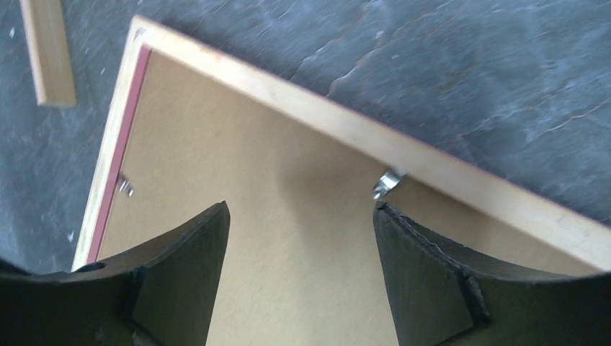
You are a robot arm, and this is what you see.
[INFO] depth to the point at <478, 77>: 14.3 centimeters
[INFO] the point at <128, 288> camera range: 6.4 centimeters
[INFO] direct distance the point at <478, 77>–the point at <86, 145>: 29.4 centimeters
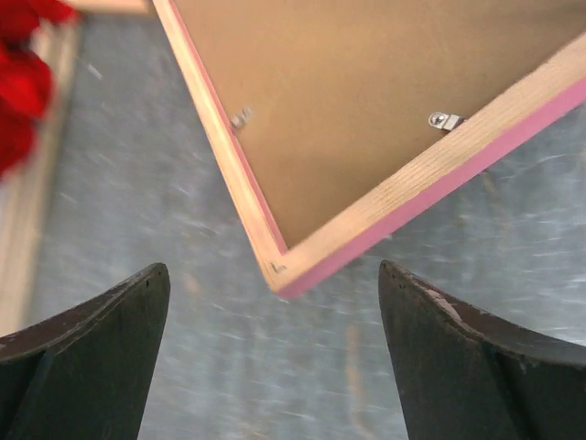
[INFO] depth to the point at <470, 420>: 8.0 centimeters
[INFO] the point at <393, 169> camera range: 20.0 centimeters
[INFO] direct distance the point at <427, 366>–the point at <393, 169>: 11.7 centimeters
